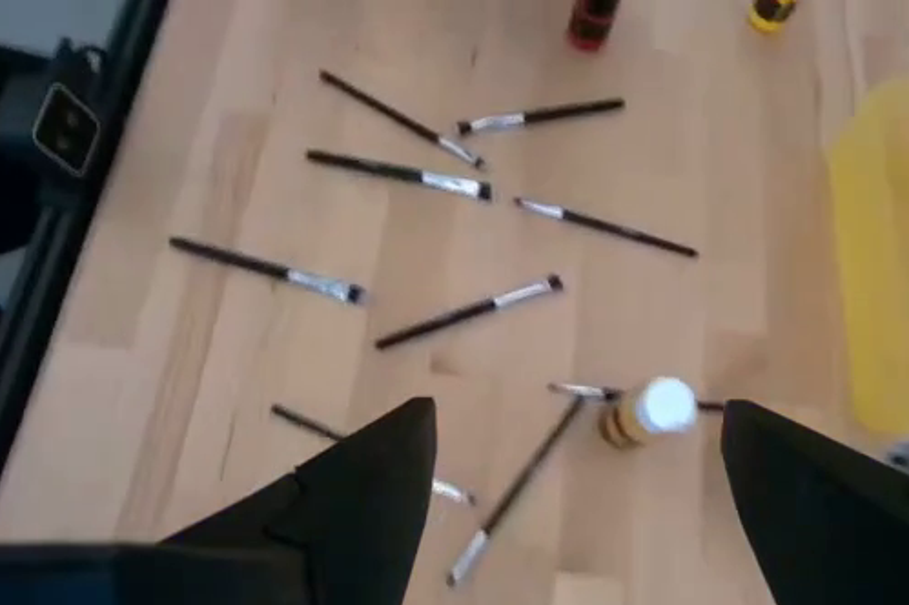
<question>Which direction, as seen by the camera, would carry the small yellow bottle at (649,412) toward the thin dark-handled paintbrush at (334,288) rather than away from it: left or right?</question>
<answer>left</answer>
<question>Suppose the camera faces due south. Is the small yellow bottle at (649,412) on the west or east side of the thin dark-handled paintbrush?</question>
<answer>west</answer>
<question>Discarding the one that sits higher in the picture, which of the thin dark-handled paintbrush or the small yellow bottle at (649,412) is kept?</question>
<answer>the small yellow bottle</answer>
